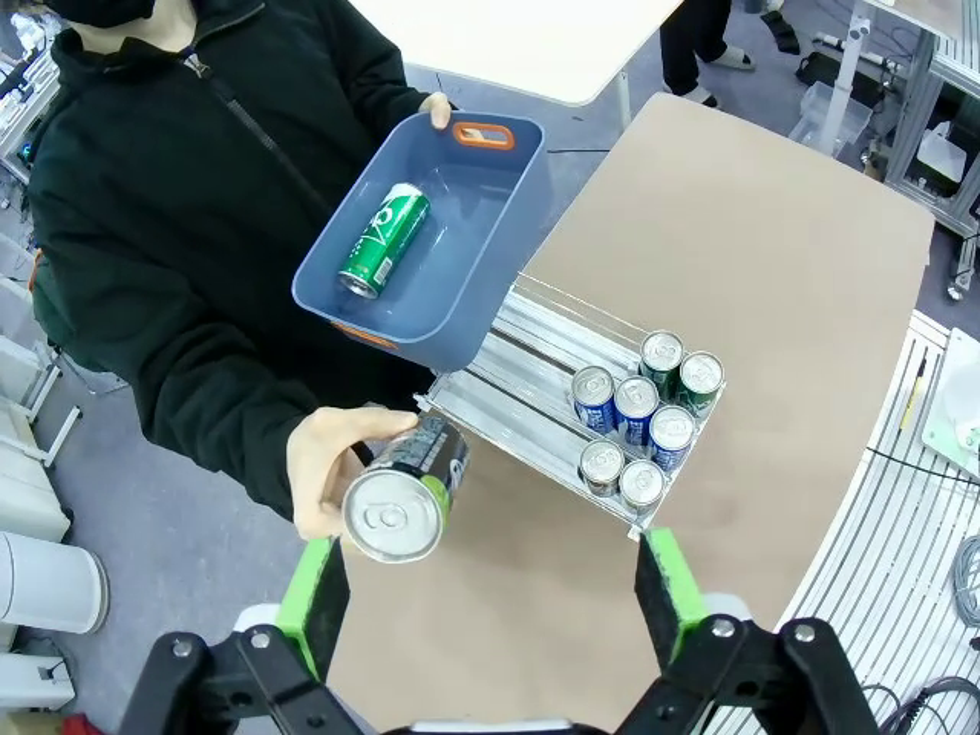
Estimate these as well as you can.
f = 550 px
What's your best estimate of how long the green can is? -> approximately 135 millimeters
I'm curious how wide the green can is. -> approximately 52 millimeters
